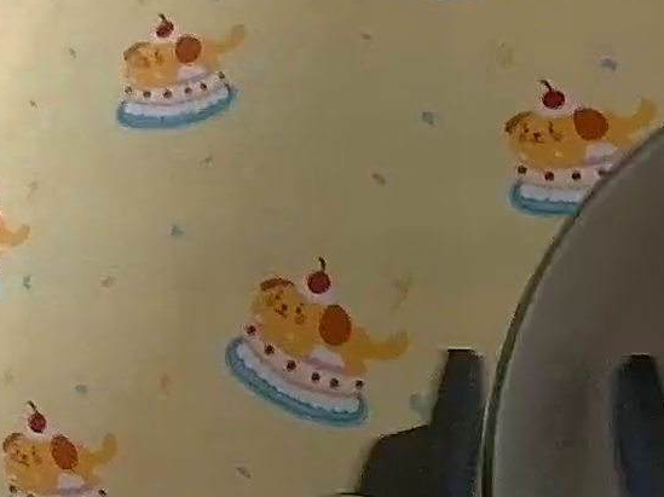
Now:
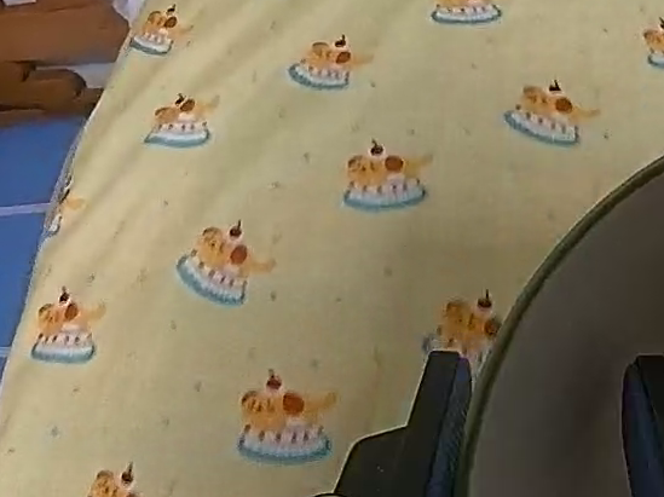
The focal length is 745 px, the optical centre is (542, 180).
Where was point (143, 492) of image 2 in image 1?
[2, 203]
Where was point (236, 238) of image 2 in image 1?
out of view
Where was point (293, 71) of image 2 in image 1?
out of view
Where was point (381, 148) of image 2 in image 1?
out of view
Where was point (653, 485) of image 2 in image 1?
on the gripper
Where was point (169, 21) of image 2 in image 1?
out of view
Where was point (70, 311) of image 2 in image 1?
out of view
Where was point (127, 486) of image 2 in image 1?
out of view
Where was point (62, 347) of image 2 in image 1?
out of view
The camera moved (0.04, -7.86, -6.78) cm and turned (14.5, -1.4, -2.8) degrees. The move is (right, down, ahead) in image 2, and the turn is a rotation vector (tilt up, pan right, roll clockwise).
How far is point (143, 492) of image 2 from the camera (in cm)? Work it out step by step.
Same point in image 1: (2, 203)
Lens distortion: too large to triangulate
Depth ≈ 24.3 cm
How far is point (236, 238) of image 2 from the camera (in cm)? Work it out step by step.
Same point in image 1: out of view, so can't triangulate
Depth ≈ 30.8 cm
